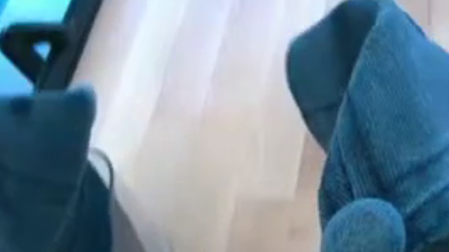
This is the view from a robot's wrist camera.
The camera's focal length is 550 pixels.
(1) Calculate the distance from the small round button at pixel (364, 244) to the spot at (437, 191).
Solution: Around 2.0 cm, point to point.
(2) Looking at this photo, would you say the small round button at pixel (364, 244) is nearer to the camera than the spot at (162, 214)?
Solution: yes
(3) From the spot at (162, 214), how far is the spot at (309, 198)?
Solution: 11.9 cm or so.
